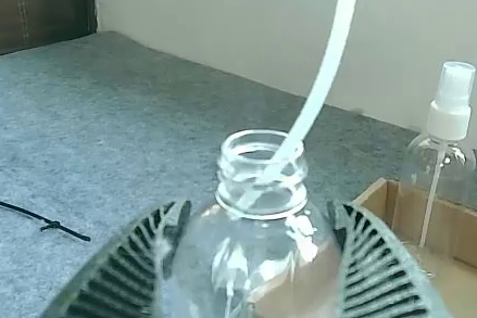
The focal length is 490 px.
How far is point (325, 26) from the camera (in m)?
0.525
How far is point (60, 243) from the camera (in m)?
0.331
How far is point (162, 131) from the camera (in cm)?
47.9
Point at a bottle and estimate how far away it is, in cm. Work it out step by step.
Pixel: (439, 166)
Edges: (405, 160), (471, 176)
Size in pixels = √((471 − 405)² + (176 − 160)²) = 68 px
Actual size ≈ 3.8 cm
Distance = focal length × actual size / size in pixels = 490 × 3.8 / 68 = 27.4 cm
